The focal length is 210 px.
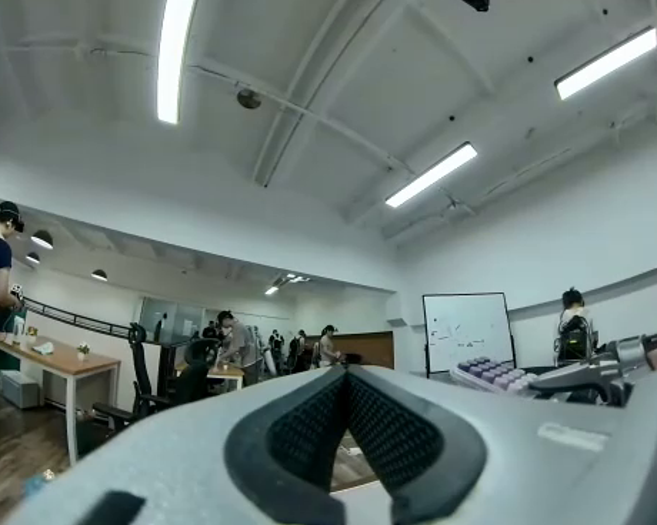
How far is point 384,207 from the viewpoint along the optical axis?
3435 millimetres

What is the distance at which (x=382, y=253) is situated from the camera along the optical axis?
391.3 cm

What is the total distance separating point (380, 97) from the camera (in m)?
1.855

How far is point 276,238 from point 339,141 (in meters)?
1.522

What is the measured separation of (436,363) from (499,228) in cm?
203.9

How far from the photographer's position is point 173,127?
218.0 cm

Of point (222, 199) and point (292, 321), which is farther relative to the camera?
point (292, 321)

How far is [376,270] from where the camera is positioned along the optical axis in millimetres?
3719

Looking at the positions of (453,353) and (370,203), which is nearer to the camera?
(453,353)

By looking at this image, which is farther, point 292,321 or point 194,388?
point 292,321

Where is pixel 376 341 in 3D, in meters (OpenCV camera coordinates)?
(0.981, 1.644, 4.218)

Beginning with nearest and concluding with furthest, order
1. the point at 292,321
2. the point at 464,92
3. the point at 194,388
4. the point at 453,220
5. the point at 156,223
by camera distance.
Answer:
the point at 194,388
the point at 464,92
the point at 156,223
the point at 453,220
the point at 292,321

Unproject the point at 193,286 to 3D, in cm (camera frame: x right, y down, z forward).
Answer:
(-324.9, 56.1, 471.7)

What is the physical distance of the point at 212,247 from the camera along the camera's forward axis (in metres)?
2.478

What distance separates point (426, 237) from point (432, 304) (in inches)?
68.10

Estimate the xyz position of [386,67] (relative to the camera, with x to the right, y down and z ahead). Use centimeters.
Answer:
(51.9, -182.6, 155.9)

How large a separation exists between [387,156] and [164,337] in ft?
18.963

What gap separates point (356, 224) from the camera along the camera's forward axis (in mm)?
3638

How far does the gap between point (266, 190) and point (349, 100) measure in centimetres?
172.3

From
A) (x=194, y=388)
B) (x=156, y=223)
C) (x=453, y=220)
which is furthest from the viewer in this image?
(x=453, y=220)

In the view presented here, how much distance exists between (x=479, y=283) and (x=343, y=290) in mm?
3442

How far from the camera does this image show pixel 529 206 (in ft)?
7.016

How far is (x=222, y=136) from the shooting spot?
2383 mm
